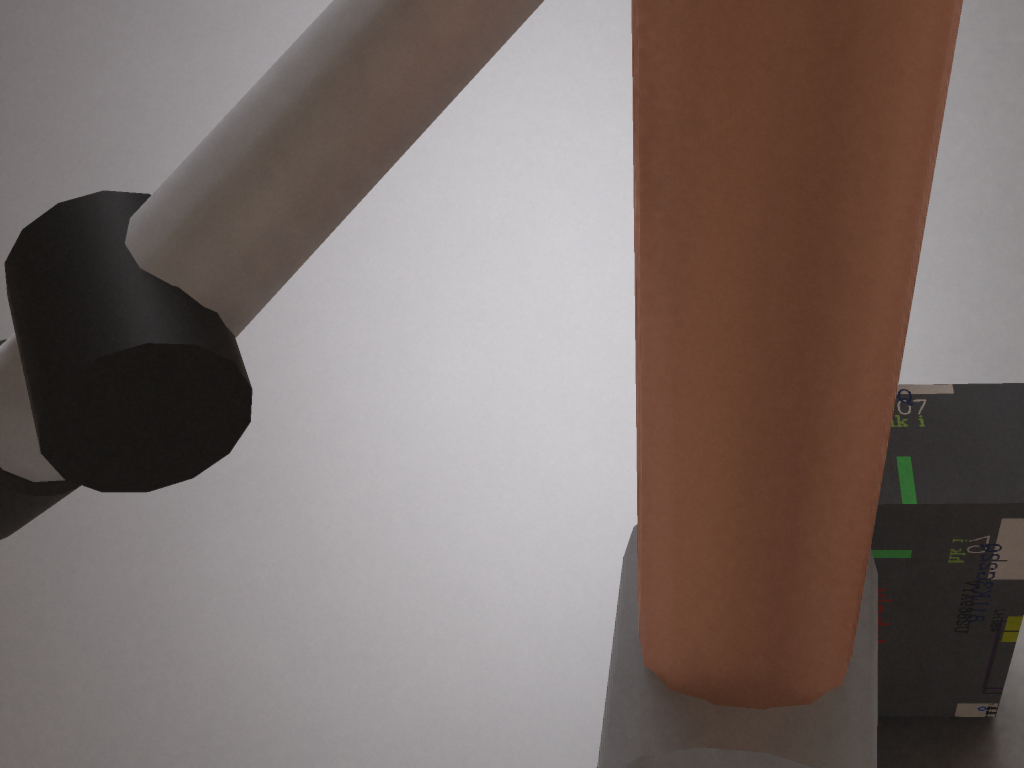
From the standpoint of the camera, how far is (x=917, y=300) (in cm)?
97.7

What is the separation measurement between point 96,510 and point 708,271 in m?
0.57

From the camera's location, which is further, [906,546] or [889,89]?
[906,546]

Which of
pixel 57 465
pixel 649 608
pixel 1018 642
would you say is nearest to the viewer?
pixel 57 465

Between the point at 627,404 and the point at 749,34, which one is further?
the point at 627,404

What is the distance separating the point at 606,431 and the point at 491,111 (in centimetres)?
28.3

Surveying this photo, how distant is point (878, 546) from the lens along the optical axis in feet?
2.30

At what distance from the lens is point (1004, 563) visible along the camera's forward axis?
2.313 feet

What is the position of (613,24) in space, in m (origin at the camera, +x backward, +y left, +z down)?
(-1.165, -0.070, -0.247)

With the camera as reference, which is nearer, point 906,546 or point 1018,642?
point 906,546

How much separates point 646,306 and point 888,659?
355 millimetres

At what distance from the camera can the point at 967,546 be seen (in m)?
0.70

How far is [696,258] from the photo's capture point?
1.420 feet

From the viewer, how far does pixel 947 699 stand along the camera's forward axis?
790mm

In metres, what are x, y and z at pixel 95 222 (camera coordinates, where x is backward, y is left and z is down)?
(-0.532, 0.131, -0.051)

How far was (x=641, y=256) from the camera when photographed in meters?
0.46

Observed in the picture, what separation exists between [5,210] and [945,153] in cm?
59.8

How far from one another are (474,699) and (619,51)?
50.3cm

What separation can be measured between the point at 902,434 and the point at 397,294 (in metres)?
0.39

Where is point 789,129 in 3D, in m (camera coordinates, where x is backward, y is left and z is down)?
(-0.389, -0.064, -0.058)

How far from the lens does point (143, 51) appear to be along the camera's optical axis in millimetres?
1186

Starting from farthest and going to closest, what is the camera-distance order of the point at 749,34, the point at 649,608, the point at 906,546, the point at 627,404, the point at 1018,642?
the point at 627,404
the point at 1018,642
the point at 906,546
the point at 649,608
the point at 749,34

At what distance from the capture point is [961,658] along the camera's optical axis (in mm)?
762
